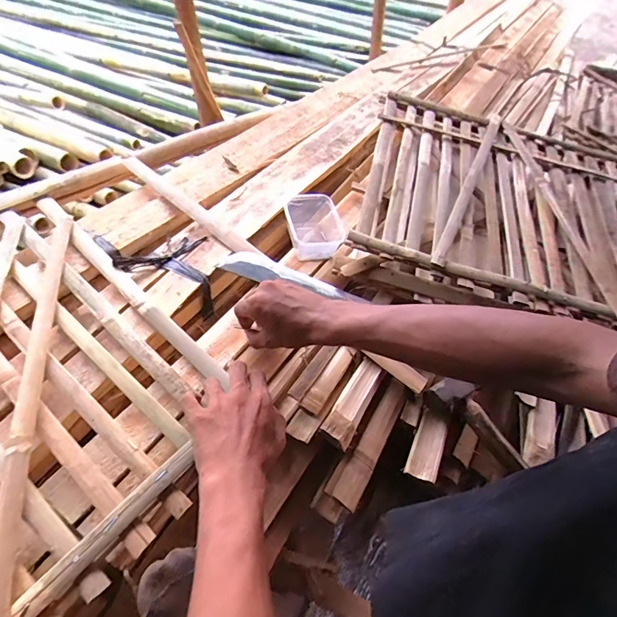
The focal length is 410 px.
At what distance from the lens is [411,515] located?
1.082 ft

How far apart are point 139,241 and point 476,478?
56.6 cm

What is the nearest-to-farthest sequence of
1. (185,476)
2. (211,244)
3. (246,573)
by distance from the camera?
(246,573), (185,476), (211,244)

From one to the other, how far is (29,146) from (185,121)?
59.0 cm

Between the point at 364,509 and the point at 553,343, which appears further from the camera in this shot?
the point at 364,509

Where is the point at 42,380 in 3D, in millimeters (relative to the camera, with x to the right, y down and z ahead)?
(-280, 75, 430)

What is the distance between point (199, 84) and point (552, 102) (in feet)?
2.968

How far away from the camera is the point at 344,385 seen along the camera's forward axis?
20.18 inches

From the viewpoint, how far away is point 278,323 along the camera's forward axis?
1.477ft

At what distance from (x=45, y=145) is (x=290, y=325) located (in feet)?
4.926

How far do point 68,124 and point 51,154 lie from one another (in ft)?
0.904

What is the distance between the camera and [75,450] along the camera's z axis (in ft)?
1.336

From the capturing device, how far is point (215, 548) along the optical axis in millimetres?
302

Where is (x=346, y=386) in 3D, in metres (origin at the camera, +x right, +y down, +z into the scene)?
(0.047, 0.098, 0.512)

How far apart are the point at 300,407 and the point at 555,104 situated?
45.46 inches

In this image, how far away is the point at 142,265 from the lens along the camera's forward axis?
0.578 meters

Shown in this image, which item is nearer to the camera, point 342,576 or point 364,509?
point 342,576

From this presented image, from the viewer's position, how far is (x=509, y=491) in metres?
0.269

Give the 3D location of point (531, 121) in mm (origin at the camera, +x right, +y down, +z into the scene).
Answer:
(557, -467, 1024)

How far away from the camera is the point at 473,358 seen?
35.2 centimetres

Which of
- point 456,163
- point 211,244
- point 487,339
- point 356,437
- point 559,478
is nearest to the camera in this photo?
point 559,478

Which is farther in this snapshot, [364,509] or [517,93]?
[517,93]

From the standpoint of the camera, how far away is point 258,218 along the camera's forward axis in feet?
2.189
